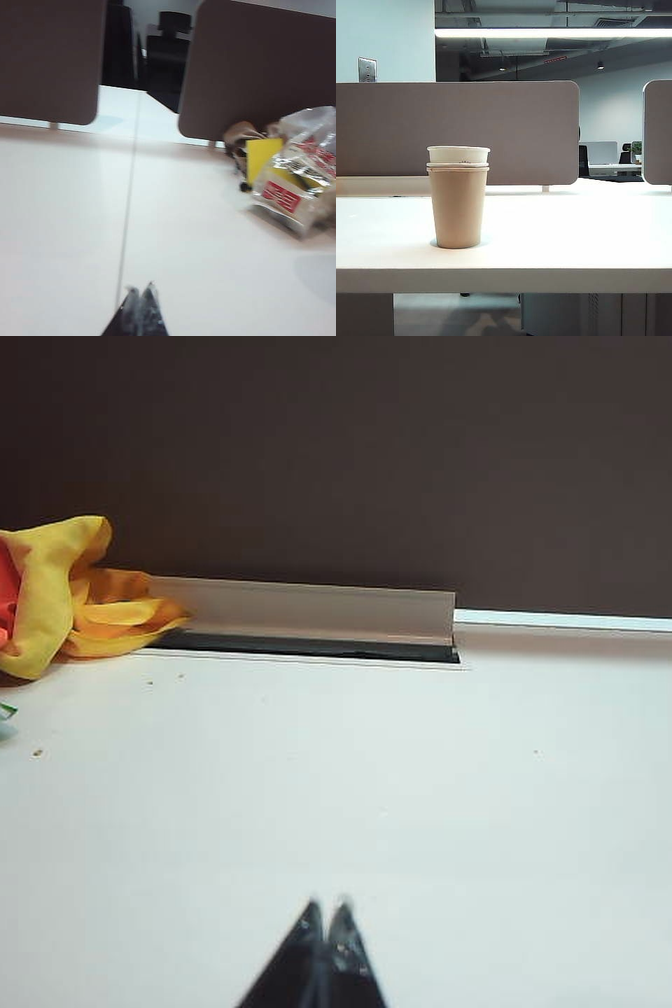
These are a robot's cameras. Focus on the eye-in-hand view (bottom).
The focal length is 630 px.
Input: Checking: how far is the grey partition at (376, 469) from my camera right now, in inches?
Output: I'd say 29.3 inches.
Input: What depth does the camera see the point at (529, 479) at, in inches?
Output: Its depth is about 28.9 inches.
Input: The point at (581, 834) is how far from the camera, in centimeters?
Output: The point at (581, 834) sits about 42.7 centimeters away.
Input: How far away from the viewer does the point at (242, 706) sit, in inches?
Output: Its depth is about 23.5 inches.
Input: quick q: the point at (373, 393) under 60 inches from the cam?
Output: Yes.
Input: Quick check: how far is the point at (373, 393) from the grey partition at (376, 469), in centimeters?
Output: 8.1 centimeters
